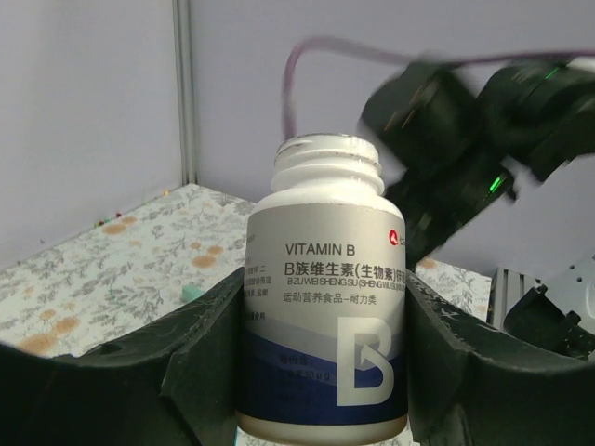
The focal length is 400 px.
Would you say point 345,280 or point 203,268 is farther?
point 203,268

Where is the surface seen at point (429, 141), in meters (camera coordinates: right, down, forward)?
(0.088, -0.054, 0.259)

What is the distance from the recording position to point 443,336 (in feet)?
0.274

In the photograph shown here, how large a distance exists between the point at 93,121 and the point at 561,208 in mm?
847

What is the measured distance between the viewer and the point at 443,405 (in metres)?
0.082

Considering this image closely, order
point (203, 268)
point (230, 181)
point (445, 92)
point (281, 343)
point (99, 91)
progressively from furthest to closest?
1. point (230, 181)
2. point (99, 91)
3. point (203, 268)
4. point (445, 92)
5. point (281, 343)

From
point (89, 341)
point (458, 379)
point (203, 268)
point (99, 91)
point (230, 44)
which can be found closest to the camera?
point (458, 379)

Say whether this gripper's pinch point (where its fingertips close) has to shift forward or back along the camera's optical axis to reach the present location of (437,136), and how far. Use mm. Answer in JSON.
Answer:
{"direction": "forward", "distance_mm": 108}

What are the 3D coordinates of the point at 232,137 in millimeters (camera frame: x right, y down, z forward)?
(-145, -192, 922)

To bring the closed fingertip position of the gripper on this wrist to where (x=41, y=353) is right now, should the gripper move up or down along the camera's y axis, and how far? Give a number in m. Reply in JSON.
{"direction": "down", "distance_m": 0.141}

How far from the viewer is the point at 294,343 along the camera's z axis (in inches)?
3.91

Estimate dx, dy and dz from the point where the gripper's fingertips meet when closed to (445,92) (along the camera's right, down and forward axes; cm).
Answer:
(8.4, -10.3, 9.9)

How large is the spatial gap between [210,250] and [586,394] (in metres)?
0.724

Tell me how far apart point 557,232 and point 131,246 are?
0.768 metres

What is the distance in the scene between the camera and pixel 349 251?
104mm

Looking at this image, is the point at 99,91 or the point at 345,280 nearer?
the point at 345,280

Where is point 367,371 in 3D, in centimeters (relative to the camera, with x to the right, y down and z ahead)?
(1.8, 3.7, 9.8)

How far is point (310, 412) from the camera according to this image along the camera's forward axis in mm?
94

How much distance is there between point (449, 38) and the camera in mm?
651

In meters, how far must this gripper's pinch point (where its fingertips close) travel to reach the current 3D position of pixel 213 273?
0.557

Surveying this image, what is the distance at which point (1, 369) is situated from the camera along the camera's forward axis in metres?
0.041

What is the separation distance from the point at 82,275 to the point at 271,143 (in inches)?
17.60

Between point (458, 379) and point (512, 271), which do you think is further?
point (512, 271)

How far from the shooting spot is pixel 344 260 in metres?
0.103

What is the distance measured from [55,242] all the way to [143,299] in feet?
0.816

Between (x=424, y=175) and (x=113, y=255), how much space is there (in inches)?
23.49

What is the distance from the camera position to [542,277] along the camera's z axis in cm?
72.9
